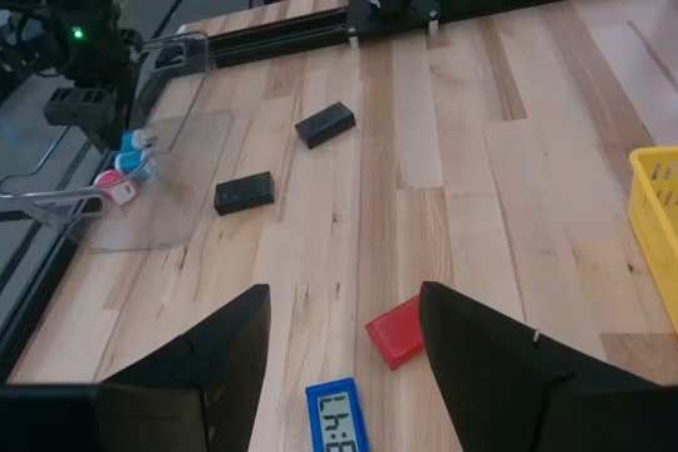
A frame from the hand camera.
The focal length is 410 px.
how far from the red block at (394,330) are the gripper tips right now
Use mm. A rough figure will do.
195
